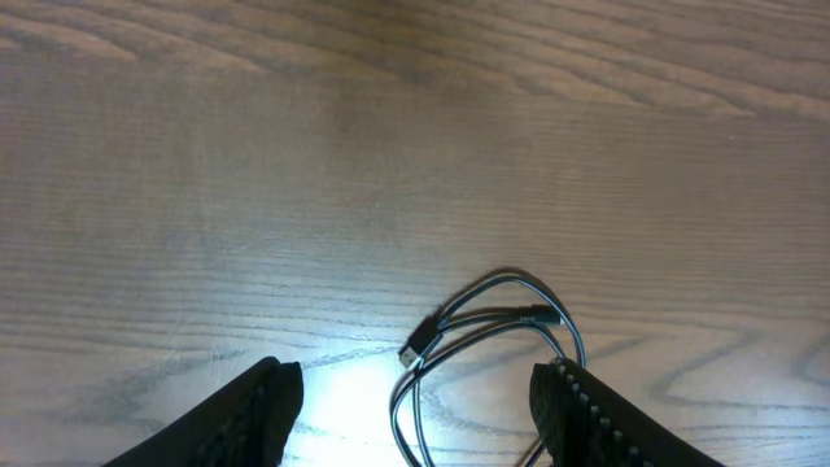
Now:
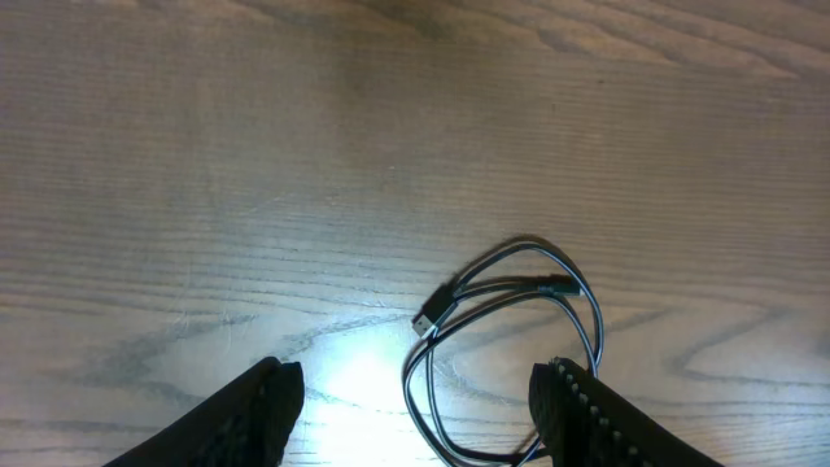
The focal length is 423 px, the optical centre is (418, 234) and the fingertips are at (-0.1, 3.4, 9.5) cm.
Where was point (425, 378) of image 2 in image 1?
[412, 409]
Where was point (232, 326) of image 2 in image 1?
[222, 361]
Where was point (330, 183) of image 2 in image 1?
[317, 221]
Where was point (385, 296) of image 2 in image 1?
[372, 329]
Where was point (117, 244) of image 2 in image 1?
[110, 283]
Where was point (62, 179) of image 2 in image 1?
[59, 221]
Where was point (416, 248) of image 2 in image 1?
[402, 282]
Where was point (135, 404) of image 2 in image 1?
[124, 442]
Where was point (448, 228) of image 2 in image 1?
[432, 263]
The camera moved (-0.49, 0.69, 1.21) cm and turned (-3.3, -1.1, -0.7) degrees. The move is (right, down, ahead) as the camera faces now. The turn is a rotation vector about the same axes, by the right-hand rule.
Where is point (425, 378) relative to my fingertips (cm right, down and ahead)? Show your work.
Same point in image 1: (412, 409)
Lens distortion: small
Corrected for the turn = (412, 409) rotated by (3.3, 1.1, 0.7) degrees = (418, 381)
Shift in x = 418 - 425 = -7 px, too small to triangulate
Depth by eye ≈ 29.6 cm
Right of the camera = (x - centre x) * depth / focal length = (425 - 418) * 29.6 / 423 = 0.5 cm
Down from the camera = (y - centre y) * depth / focal length = (378 - 234) * 29.6 / 423 = 10.1 cm
From the fingertips = (right, down, depth) - fingertips = (0.5, 10.1, 29.6) - (-0.1, 3.4, 9.5) = (0.6, 6.7, 20.1) cm
Between the fingers? no
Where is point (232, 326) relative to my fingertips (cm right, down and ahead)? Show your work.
Same point in image 1: (222, 361)
Lens distortion: small
Corrected for the turn = (222, 361) rotated by (3.3, 1.1, 0.7) degrees = (233, 332)
Shift in y = 332 - 326 = 6 px, too small to triangulate
Depth by eye ≈ 26.8 cm
Right of the camera = (x - centre x) * depth / focal length = (232 - 418) * 26.8 / 423 = -11.8 cm
Down from the camera = (y - centre y) * depth / focal length = (326 - 234) * 26.8 / 423 = 5.8 cm
From the fingertips = (right, down, depth) - fingertips = (-11.8, 5.8, 26.8) - (-0.1, 3.4, 9.5) = (-11.7, 2.4, 17.3) cm
Between the fingers? no
